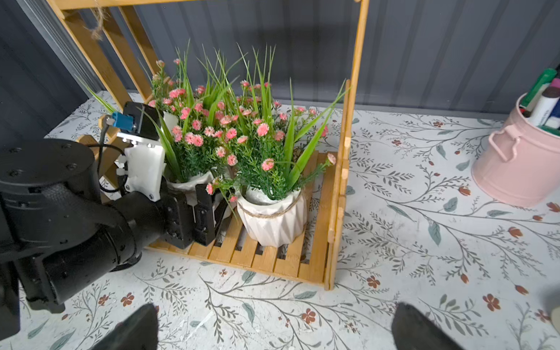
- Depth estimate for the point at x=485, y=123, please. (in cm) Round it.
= 46
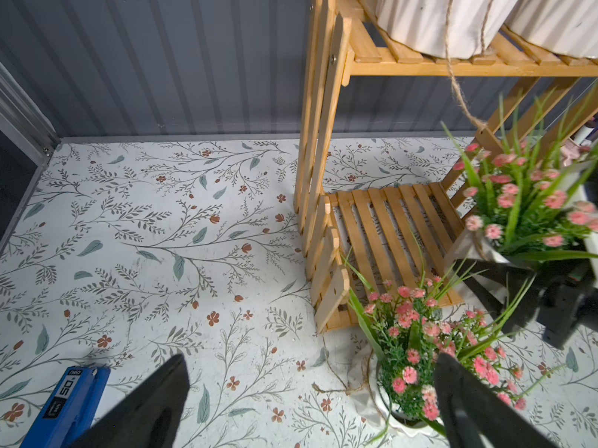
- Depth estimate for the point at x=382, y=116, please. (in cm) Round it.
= 57
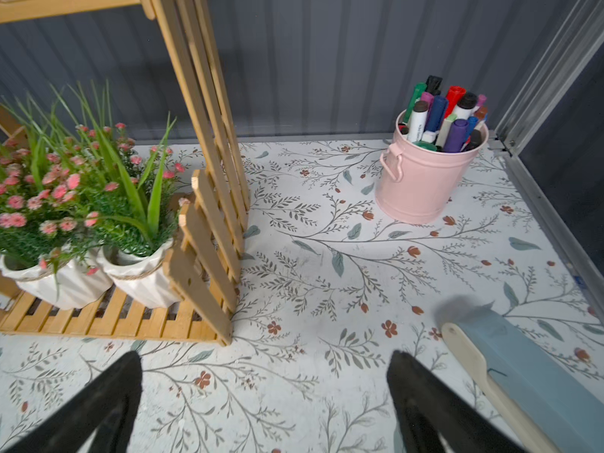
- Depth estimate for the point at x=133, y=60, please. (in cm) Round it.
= 43
